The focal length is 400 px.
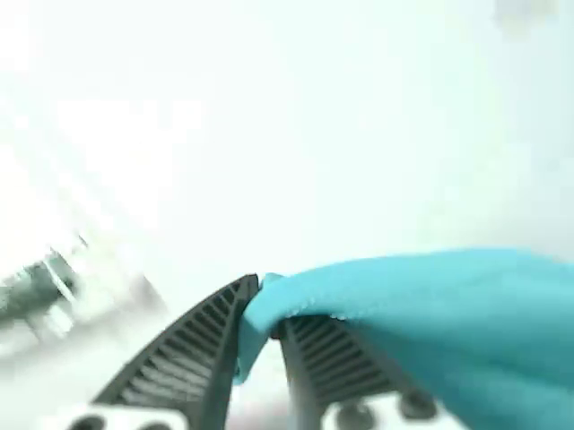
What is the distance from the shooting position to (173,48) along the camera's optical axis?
1.486 feet

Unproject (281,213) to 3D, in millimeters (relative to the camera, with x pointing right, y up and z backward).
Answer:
(-6, 3, -530)

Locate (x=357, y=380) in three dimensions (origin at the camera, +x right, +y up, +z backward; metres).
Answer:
(0.015, -0.035, -0.086)

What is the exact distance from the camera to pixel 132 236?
1.799 feet

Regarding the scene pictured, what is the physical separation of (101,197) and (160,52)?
0.201 meters

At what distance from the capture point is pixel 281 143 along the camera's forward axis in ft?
1.615

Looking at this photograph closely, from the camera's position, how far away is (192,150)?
1.639 ft

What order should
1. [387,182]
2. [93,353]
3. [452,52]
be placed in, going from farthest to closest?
[93,353] > [387,182] > [452,52]

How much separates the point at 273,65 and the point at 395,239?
0.268 m

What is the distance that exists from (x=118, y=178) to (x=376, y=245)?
1.132 ft

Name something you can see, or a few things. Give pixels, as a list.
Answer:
- teal shirt (430,305)

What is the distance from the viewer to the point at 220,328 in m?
0.105

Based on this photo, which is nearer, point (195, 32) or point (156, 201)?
point (195, 32)

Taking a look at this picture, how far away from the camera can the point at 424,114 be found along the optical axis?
46.9 centimetres

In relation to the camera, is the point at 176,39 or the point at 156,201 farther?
the point at 156,201

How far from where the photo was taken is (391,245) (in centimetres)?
53.7

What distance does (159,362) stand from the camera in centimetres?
9.1

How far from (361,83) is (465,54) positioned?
11.3 cm
